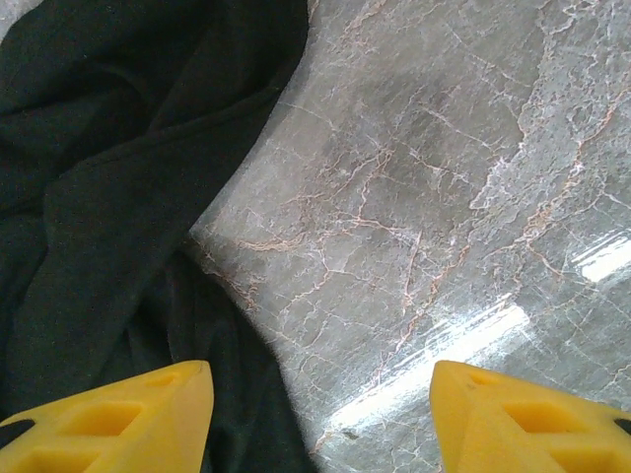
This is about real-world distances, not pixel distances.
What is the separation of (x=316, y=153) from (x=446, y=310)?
0.267ft

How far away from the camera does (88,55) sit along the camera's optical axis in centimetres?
13.5

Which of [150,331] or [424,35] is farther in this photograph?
[150,331]

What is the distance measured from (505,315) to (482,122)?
7.5cm

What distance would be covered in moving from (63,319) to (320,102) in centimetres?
13.5

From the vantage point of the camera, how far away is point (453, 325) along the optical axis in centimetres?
15.7

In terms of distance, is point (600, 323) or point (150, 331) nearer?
point (600, 323)

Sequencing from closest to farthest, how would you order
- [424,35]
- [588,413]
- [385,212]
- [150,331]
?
1. [588,413]
2. [424,35]
3. [385,212]
4. [150,331]

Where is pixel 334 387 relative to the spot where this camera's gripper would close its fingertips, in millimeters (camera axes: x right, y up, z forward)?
(7, -36, 84)

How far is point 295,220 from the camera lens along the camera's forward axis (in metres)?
0.156

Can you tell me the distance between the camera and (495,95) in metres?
0.129

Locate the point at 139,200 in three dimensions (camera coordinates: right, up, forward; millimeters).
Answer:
(-65, 12, 138)

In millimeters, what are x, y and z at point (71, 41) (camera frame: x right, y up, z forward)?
(-87, 67, 134)

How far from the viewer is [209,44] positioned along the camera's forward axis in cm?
13.0

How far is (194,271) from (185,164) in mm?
53

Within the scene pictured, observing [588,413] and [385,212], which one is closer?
[588,413]

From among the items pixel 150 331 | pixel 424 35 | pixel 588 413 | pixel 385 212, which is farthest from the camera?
pixel 150 331

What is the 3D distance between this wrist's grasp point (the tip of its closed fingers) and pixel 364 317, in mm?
73

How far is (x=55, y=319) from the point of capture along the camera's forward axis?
15.6 cm

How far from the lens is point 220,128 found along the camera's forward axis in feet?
0.430

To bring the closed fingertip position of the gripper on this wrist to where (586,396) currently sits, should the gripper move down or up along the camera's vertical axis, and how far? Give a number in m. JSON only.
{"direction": "down", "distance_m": 0.031}

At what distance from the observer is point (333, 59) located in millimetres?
135

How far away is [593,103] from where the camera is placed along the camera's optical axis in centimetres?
12.4

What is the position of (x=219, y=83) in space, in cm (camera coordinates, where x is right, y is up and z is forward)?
(-3.4, 5.1, 13.0)

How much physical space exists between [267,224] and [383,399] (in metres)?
0.095

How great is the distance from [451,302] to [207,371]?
10.1 cm

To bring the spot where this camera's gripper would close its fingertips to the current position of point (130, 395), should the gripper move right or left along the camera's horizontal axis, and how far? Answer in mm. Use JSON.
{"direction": "left", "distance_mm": 36}
